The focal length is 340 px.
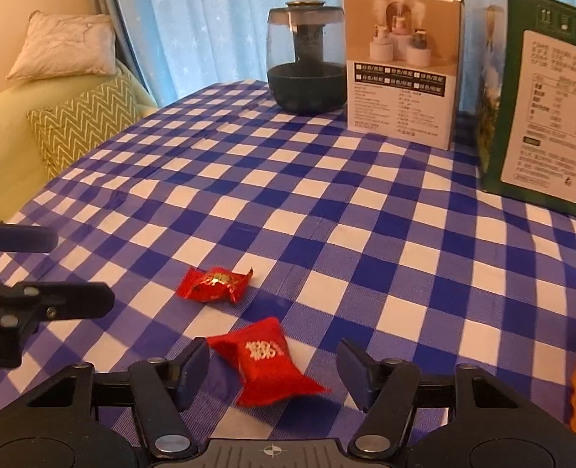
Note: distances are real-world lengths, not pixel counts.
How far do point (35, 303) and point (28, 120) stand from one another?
1.21 metres

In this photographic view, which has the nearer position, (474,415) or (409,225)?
(474,415)

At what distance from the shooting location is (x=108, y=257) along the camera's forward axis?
274 millimetres

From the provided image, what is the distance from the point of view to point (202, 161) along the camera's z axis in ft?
1.25

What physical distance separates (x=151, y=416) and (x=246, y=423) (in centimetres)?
11.8

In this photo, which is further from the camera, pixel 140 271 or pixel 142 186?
pixel 142 186

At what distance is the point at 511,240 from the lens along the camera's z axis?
0.797 ft

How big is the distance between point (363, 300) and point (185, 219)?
174 millimetres

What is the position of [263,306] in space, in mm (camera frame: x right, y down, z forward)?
(-16, 47, 221)

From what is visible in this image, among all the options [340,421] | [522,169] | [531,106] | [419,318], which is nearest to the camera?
[340,421]

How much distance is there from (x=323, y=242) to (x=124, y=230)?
0.609 feet

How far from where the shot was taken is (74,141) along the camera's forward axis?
37.91 inches

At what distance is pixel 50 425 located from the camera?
4.9 cm

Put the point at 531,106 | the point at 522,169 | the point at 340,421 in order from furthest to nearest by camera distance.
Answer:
the point at 522,169
the point at 531,106
the point at 340,421

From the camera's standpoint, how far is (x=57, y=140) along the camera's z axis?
93.7 cm

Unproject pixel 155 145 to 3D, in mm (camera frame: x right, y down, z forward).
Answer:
(-182, -126, 441)

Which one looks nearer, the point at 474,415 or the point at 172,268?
the point at 474,415

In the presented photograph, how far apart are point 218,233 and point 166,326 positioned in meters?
0.10

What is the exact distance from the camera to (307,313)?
21.4 cm

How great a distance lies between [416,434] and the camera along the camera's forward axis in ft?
0.46

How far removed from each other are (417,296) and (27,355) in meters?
0.29

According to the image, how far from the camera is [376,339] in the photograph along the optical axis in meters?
0.20

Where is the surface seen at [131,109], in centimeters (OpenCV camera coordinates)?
(-55.8, -46.4, 109.5)
